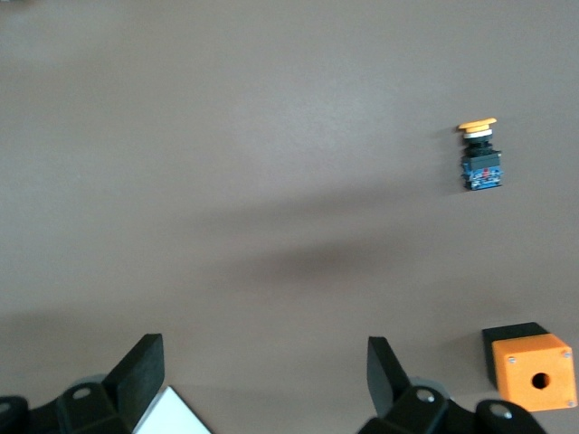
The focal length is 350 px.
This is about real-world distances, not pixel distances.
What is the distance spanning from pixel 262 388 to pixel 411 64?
483mm

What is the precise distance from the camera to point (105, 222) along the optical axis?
1.607 ft

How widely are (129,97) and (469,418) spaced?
0.493 m

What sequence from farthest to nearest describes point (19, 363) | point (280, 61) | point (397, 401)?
point (19, 363) → point (280, 61) → point (397, 401)

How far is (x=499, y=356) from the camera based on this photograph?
424mm

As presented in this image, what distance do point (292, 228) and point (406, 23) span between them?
28.5cm

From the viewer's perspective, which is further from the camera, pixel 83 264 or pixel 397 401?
pixel 83 264

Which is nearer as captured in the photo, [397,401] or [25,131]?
[397,401]

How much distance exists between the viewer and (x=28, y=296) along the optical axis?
0.522 meters

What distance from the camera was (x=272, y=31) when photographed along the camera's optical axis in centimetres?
42.6

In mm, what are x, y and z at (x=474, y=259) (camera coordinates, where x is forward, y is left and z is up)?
(453, -237, -53)

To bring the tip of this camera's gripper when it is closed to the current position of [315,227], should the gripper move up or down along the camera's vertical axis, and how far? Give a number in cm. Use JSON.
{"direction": "up", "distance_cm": 4.8}

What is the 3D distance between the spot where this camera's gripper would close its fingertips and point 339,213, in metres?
0.310

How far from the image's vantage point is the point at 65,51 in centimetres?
45.2

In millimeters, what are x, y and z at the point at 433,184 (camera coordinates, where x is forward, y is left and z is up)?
(441, -179, 42)

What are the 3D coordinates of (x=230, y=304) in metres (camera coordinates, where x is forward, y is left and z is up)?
(0.494, 0.087, -0.121)

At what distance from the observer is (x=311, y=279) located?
1.566 feet

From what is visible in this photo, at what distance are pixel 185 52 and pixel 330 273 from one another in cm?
34.2

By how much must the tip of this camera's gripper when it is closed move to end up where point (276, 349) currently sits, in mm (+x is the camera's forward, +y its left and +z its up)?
(336, 11, -128)

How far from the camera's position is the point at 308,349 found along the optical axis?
19.52 inches

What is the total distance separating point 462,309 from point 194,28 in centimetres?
50.2

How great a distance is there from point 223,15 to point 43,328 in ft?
1.710

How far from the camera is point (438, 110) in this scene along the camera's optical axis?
425mm

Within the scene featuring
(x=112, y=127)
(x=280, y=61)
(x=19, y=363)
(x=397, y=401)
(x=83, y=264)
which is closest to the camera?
(x=397, y=401)

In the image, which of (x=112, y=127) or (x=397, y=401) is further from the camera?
(x=112, y=127)

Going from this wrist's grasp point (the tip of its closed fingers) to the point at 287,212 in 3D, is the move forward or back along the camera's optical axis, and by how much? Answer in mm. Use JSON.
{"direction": "forward", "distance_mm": 300}

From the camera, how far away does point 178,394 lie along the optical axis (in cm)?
52.8
